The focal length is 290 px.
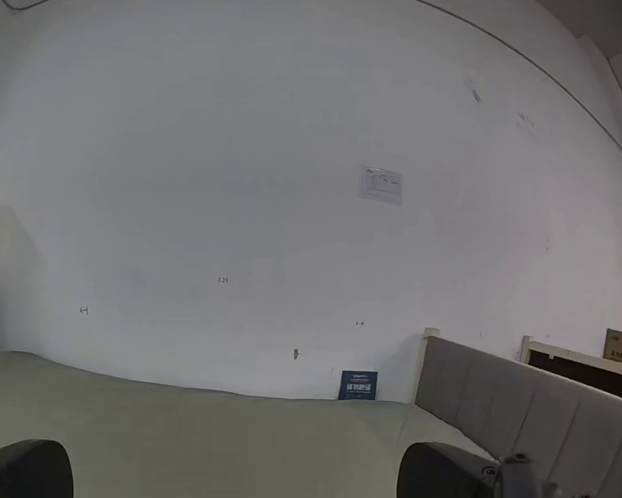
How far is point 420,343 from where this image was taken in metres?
1.269

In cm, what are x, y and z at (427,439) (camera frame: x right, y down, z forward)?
(41.5, 57.9, 78.0)

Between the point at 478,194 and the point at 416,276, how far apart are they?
24.75 inches

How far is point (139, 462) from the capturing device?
453 mm

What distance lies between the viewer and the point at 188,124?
1209 millimetres

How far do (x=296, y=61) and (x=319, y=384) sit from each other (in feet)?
5.157

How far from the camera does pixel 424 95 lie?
1.477 meters

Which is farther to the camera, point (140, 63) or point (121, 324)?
point (140, 63)

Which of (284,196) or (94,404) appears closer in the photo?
(94,404)

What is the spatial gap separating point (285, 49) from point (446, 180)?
105.3cm

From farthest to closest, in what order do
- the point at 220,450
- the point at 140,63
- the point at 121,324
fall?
the point at 140,63 > the point at 121,324 > the point at 220,450

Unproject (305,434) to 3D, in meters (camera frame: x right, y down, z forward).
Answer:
(0.007, 0.562, 0.778)

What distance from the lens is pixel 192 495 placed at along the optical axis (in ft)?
1.322

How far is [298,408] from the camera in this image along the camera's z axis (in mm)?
997

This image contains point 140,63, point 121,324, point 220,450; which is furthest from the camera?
point 140,63

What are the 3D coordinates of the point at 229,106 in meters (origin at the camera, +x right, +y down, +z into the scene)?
(-0.345, -0.685, 1.258)

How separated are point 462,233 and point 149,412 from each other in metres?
1.583

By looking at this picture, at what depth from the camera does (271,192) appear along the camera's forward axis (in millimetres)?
1238

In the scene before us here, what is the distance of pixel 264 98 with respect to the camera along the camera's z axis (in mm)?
1295

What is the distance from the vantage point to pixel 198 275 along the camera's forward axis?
1130 millimetres

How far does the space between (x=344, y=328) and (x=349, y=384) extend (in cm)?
25.3

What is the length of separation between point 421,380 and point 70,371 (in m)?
1.536

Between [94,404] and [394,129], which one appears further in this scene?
[394,129]
